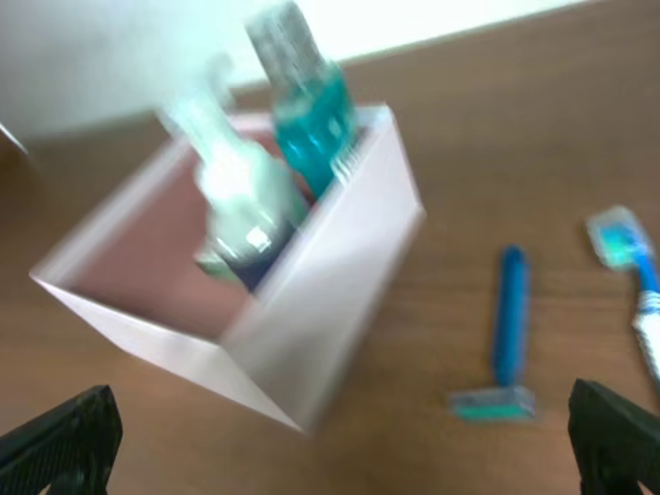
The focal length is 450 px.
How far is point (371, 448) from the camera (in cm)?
23.7
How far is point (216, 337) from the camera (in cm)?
33.5
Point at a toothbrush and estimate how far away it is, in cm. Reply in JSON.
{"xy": [622, 245], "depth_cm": 25.0}
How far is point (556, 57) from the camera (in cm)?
43.4
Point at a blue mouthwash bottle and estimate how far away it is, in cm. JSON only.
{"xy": [314, 112], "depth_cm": 24.4}
